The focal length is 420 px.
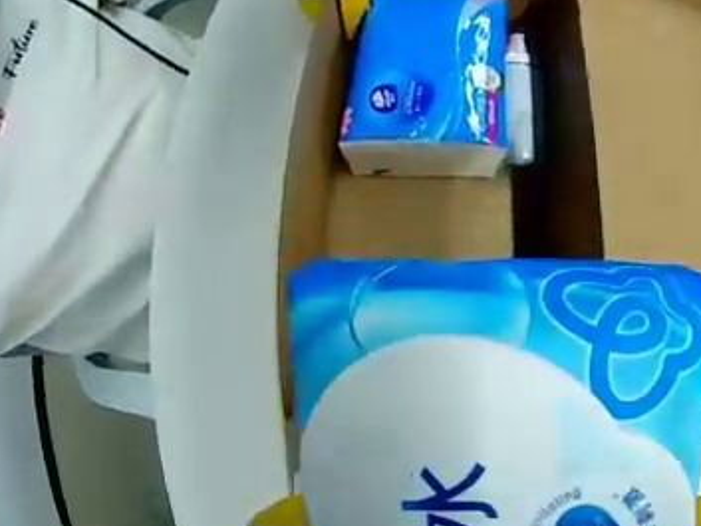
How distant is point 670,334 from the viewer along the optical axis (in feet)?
0.181

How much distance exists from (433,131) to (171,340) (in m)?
0.241

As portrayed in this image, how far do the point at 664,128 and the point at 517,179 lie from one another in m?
0.110

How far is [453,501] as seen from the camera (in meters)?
0.056

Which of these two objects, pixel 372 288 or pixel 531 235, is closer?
pixel 372 288

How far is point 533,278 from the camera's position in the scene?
6.4cm

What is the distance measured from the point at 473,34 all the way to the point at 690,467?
0.864 ft

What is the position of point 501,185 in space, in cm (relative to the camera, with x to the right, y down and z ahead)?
(10.2, -5.5, 27.3)

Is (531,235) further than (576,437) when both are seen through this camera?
Yes

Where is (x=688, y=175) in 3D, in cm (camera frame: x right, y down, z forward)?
(17.8, -5.5, 17.2)

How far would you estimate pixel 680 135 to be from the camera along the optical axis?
0.576ft

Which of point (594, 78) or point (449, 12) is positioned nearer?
point (594, 78)

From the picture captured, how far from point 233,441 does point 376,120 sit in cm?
24.0

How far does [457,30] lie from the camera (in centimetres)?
23.7

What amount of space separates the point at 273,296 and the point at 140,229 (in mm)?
143

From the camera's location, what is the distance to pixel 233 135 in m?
0.319

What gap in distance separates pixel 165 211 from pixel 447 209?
22.5 cm

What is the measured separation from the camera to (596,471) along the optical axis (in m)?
0.052

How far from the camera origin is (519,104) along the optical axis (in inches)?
9.78

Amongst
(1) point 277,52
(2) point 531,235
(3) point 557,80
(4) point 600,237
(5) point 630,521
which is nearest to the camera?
(5) point 630,521

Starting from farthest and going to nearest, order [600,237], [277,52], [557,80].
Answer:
1. [277,52]
2. [557,80]
3. [600,237]

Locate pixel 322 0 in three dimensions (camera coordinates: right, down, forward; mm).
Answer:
(-30, -157, 221)

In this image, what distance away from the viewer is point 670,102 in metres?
0.179
